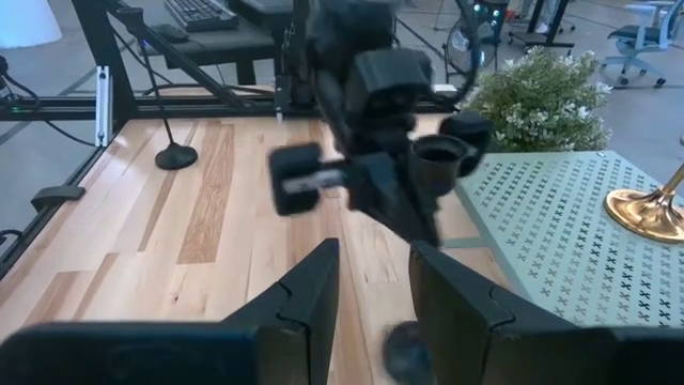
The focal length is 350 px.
how far is point column 60, row 342 from point column 175, row 231 in real life
I need it in cm. -> Point column 175, row 231 and point column 60, row 342 sit about 45.9 cm from each other.
What depth does the camera see point column 314, row 309 at, in cm? -> Measured from the camera, point column 314, row 309 is 6.5 cm away.
How distant is point column 314, row 309 from point column 115, row 235, in cm? -> The direct distance between point column 115, row 235 and point column 314, row 309 works out to 46.8 cm.
Which is at a greater distance from the camera, point column 664, row 198 or point column 175, row 231? -> Of point column 664, row 198 and point column 175, row 231, the one farther from the camera is point column 175, row 231.
Estimate the camera's range to point column 273, row 225. I need it in cm. -> Looking through the camera, point column 273, row 225 is about 46.9 cm away.
Camera distance of point column 625, row 304, in cm? -> The image puts point column 625, row 304 at a depth of 23.2 cm.
